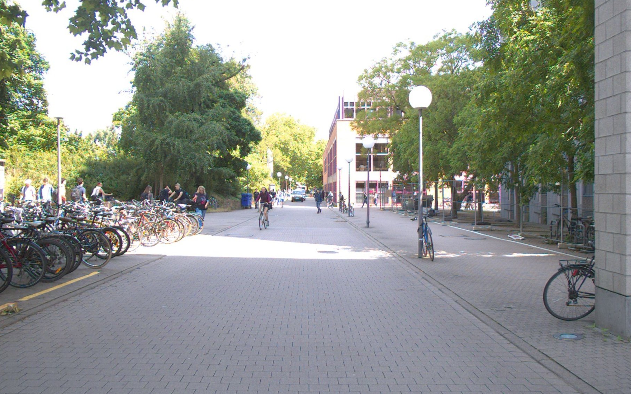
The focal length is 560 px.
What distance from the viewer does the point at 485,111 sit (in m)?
14.1

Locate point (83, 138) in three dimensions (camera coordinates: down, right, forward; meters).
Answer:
(-4.55, -18.78, 45.85)

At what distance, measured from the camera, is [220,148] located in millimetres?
42495

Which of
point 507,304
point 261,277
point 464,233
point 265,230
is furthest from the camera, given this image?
point 265,230

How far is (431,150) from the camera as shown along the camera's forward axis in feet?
92.3

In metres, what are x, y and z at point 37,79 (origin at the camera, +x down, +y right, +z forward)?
(-7.65, -18.94, 38.61)

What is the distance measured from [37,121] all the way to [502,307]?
1541 inches

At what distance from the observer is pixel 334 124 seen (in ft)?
241

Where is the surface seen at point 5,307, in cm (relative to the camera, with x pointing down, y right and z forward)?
(137, -403, 741)

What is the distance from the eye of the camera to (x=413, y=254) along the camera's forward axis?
14602 millimetres

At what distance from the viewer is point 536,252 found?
14233 millimetres

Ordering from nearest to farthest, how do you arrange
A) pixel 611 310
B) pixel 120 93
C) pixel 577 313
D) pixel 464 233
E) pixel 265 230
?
pixel 611 310 → pixel 577 313 → pixel 464 233 → pixel 265 230 → pixel 120 93

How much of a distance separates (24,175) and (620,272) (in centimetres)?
2925

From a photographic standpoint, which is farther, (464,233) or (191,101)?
(191,101)

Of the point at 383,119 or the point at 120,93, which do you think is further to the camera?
the point at 383,119

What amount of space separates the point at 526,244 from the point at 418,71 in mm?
29008

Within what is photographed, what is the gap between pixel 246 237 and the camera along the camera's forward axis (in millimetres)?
19541

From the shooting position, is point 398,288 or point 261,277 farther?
point 261,277

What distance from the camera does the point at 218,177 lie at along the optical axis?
4931 centimetres

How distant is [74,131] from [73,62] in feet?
128

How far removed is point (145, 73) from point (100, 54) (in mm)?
24914

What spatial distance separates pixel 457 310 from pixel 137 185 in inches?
1252

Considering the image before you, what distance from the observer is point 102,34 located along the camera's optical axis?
25.4 ft
